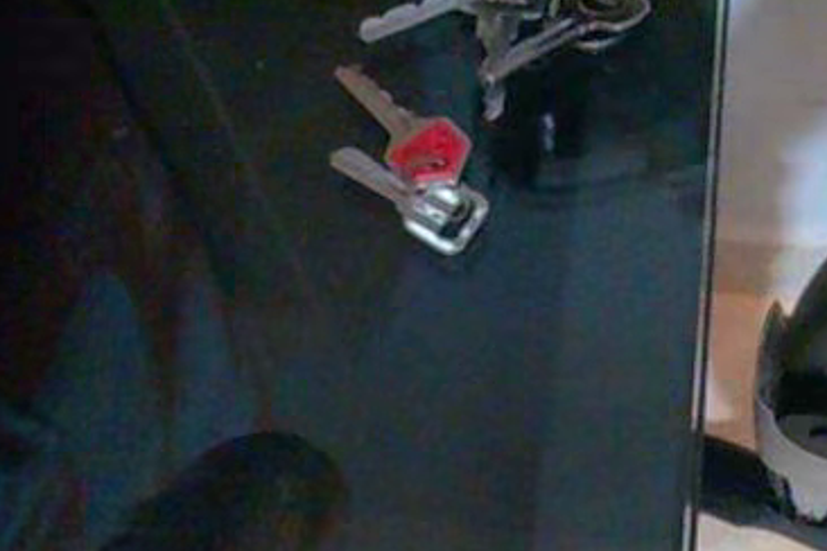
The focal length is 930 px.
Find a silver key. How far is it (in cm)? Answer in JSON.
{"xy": [441, 213], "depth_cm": 24.0}
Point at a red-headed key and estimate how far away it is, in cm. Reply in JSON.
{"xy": [425, 154], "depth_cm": 24.3}
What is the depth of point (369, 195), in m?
0.243
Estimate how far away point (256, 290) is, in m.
0.234
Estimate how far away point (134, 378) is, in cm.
22.7
